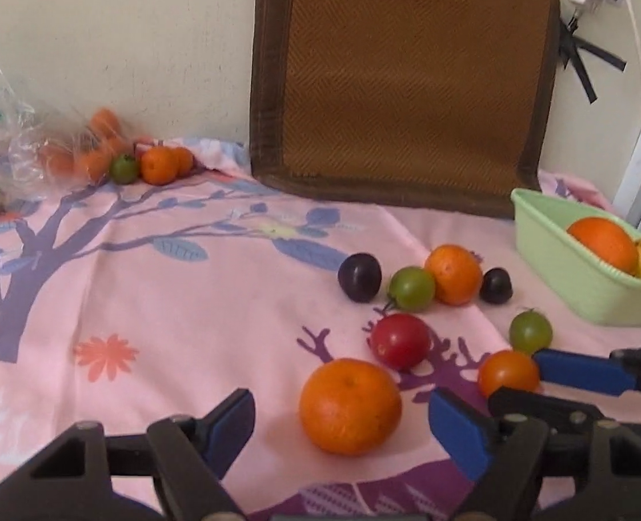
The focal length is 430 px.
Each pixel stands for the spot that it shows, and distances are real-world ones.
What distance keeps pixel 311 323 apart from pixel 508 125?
42.4 centimetres

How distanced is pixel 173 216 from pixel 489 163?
405mm

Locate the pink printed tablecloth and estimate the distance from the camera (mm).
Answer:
(139,305), 219 mm

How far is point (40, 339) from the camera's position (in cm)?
18.0

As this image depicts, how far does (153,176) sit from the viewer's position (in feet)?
1.25

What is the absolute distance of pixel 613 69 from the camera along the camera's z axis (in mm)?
505

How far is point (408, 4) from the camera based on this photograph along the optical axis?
1.335ft

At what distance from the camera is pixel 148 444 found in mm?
86

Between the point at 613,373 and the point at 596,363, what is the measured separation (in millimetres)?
10

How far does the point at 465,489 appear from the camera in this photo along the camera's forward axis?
0.15 meters

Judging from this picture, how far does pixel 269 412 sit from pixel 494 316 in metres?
0.17

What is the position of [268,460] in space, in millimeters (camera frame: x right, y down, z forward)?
(-21, 77, 152)

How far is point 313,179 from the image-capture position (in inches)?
16.99

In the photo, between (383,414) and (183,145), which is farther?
(183,145)

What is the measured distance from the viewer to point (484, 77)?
0.46 metres

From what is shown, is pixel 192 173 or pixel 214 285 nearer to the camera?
pixel 214 285

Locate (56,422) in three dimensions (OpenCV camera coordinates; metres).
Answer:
(-0.112, 0.064, 0.144)

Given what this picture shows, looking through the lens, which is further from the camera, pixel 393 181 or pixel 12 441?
pixel 393 181
